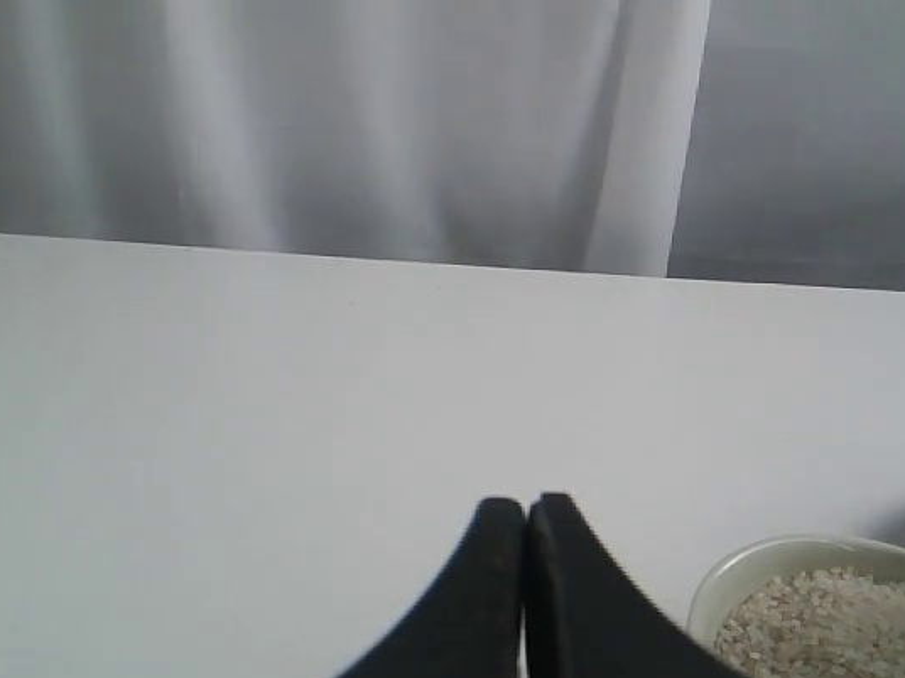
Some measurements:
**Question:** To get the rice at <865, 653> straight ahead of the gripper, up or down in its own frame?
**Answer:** Down.

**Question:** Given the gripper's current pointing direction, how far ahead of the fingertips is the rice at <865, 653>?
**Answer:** About 14.9 cm.

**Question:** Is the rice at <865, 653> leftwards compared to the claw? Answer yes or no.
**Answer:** No.

